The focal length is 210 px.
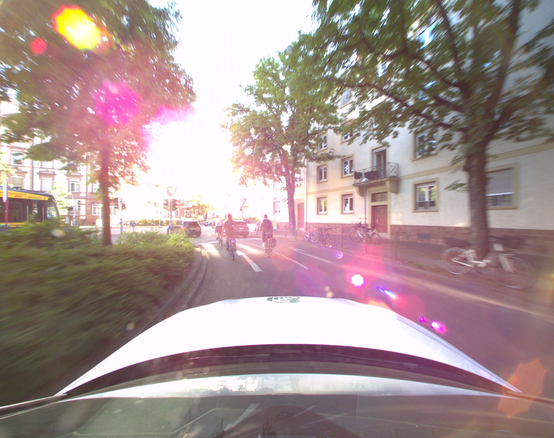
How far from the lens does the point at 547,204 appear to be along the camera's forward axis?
734 cm

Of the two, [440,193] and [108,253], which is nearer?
[108,253]

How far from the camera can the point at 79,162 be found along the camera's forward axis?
827cm

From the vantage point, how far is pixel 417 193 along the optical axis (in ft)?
40.3

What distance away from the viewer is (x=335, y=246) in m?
11.4

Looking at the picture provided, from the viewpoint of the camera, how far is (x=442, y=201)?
10839mm

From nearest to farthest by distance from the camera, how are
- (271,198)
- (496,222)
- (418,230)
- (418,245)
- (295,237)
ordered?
1. (496,222)
2. (418,245)
3. (418,230)
4. (295,237)
5. (271,198)

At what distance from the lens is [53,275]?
2933 mm

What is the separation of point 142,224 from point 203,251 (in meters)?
34.9

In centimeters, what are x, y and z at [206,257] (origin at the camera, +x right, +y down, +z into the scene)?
(-284, 151, 791)

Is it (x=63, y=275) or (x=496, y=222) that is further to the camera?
(x=496, y=222)

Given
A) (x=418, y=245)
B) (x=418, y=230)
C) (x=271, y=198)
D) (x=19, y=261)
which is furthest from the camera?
(x=271, y=198)

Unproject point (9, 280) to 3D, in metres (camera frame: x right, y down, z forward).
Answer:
(-3.44, 0.78, 2.63)

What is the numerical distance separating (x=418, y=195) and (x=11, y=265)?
1547 centimetres

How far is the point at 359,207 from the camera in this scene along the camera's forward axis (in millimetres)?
16229

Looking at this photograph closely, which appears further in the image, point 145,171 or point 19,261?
point 145,171

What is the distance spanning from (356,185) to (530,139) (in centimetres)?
1045

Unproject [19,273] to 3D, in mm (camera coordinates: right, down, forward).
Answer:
(-3458, 725, 2742)

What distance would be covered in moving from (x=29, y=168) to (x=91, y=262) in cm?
4593

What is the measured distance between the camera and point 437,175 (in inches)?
437

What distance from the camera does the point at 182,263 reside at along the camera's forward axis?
417 centimetres

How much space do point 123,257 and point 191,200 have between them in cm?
5031

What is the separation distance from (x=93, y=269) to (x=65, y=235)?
16.1 ft
